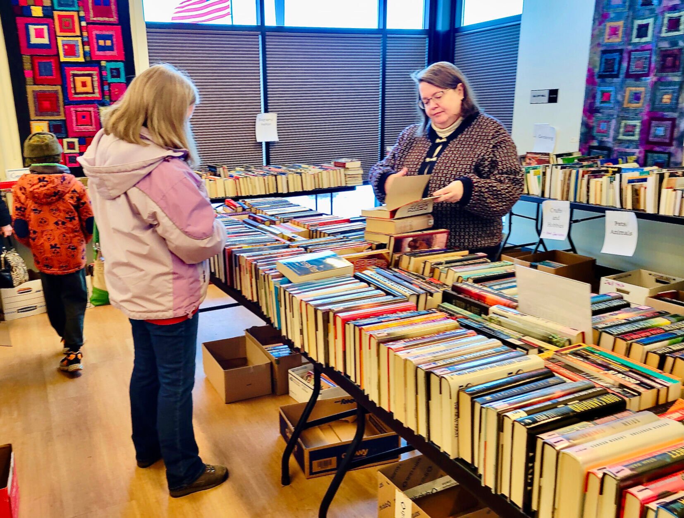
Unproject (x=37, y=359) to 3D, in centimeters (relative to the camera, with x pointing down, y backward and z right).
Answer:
(66, -361, -200)

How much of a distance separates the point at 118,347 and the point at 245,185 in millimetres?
1852

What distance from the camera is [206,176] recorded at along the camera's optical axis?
16.3ft

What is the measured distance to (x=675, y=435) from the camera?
3.45 ft

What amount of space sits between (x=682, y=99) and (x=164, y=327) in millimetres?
4097

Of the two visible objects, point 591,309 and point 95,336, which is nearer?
point 591,309

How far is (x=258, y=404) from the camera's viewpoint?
305 centimetres

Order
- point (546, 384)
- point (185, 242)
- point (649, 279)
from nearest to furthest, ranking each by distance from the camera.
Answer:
point (546, 384)
point (185, 242)
point (649, 279)

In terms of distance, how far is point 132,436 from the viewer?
2451 millimetres

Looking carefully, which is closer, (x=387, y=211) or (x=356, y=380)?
(x=356, y=380)

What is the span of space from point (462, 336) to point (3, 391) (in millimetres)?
2914

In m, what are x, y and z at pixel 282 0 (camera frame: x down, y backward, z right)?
(-2.64, -5.61, -0.61)

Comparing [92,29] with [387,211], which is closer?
[387,211]

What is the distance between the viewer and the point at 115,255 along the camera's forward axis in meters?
1.96

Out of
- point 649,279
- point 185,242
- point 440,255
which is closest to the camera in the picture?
point 185,242

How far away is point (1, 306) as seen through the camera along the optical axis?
427 cm

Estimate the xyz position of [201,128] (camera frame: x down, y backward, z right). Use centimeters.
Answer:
(-133, -558, -143)

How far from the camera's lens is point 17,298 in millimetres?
4293

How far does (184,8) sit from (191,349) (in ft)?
13.9

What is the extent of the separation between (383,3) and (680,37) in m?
3.07

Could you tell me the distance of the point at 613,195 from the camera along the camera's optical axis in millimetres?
4035

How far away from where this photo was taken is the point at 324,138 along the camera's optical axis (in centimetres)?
616

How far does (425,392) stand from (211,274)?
5.49 feet
